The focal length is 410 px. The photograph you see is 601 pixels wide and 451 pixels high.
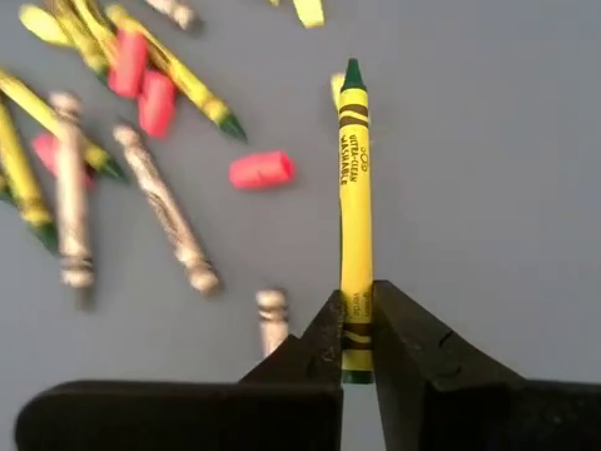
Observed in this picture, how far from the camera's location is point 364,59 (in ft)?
0.55

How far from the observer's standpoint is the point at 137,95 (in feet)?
0.57

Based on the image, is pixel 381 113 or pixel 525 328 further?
pixel 381 113

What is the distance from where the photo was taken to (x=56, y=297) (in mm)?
168

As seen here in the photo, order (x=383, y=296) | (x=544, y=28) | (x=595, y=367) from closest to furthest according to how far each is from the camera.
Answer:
(x=383, y=296) → (x=595, y=367) → (x=544, y=28)

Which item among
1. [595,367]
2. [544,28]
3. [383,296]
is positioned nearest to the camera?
[383,296]

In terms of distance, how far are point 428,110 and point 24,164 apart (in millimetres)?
173

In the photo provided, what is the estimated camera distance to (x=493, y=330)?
143mm

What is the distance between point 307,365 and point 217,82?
146 millimetres

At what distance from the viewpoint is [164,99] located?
170mm

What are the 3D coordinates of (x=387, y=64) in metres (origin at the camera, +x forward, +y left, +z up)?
(0.166, -0.036, 0.066)

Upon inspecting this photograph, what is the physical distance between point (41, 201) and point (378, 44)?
0.16m

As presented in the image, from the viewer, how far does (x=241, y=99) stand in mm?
172

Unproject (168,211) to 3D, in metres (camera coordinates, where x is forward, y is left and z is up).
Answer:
(0.161, 0.052, 0.006)

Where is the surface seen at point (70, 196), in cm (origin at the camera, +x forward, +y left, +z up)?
(16.4, 9.3, 1.2)

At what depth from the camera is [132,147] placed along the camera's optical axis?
168 millimetres

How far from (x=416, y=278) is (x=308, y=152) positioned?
0.07 meters

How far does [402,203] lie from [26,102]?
0.17 meters

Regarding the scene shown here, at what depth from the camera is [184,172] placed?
6.69 inches

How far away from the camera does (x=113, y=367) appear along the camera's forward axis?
159mm

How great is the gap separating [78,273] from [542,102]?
19.4 cm

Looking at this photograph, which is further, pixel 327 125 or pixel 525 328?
pixel 327 125
